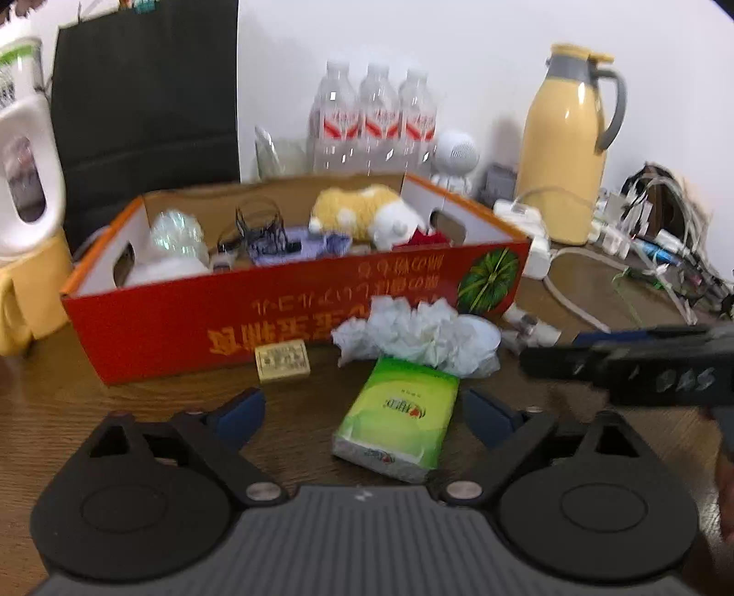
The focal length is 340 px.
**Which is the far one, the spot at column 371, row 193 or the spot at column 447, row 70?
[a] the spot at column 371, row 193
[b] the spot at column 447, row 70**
b

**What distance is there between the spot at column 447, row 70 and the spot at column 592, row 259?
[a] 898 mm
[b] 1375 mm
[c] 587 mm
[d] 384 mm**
d

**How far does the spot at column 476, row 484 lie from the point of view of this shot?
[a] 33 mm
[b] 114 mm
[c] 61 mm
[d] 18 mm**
c

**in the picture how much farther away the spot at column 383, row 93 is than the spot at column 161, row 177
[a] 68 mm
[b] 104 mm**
b

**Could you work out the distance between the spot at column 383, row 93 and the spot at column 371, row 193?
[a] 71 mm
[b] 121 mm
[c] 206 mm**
c

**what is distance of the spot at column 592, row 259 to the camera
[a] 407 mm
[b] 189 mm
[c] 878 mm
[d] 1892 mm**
a

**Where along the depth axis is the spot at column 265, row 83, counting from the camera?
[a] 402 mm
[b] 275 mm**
a

